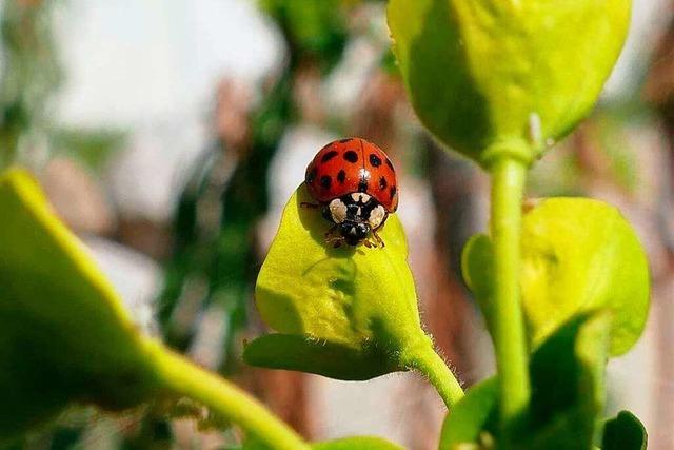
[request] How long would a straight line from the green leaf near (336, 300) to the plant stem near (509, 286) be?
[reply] 0.5 inches or so.
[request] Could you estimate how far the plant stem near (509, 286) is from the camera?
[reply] It's about 2.8 inches away.
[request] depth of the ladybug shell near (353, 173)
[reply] Approximately 3.8 inches.
